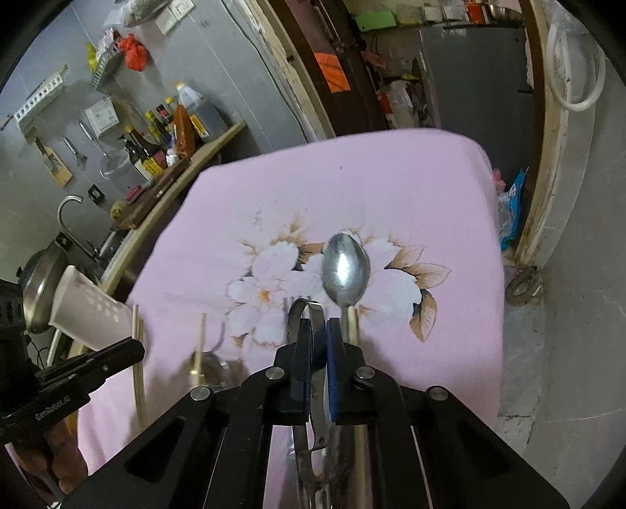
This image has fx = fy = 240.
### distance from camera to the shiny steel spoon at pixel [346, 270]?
About 6.6 in

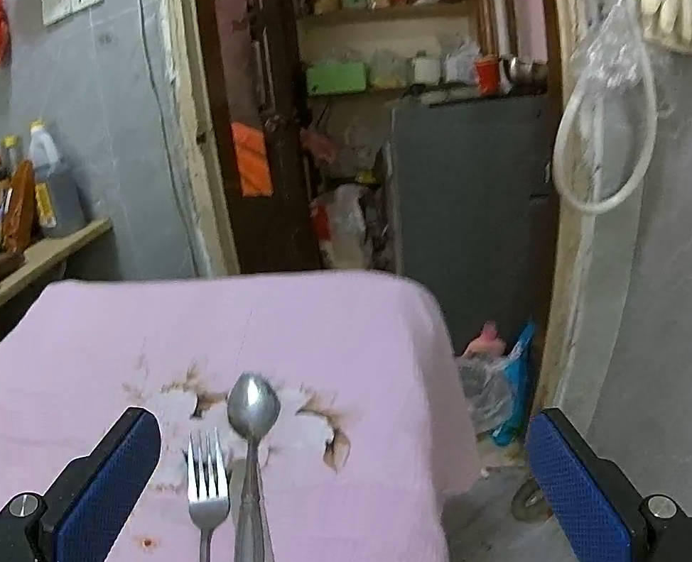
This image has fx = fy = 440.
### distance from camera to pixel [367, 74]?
About 69.2 in

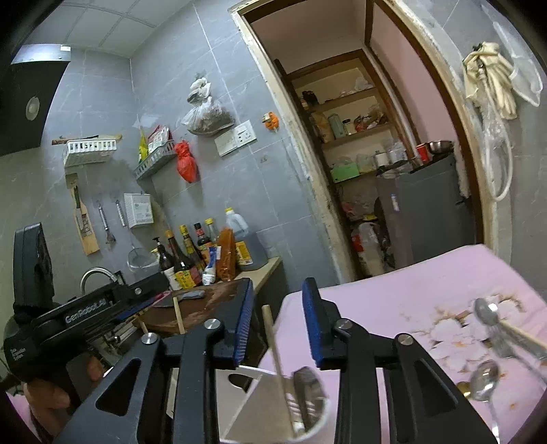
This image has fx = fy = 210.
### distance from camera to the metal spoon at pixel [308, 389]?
About 4.0 in

